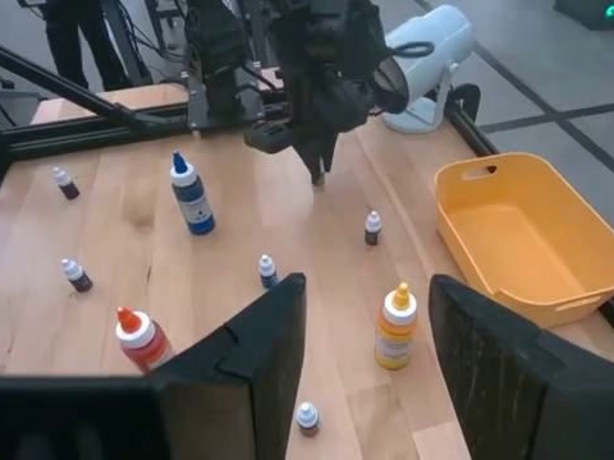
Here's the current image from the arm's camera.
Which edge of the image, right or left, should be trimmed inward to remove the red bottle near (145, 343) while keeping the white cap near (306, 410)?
Left.
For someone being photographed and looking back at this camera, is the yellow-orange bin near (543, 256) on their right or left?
Left.
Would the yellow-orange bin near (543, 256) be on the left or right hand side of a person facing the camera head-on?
Left.
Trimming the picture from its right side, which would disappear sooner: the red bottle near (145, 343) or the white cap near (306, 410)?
The white cap.
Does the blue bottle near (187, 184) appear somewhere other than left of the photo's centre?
No.
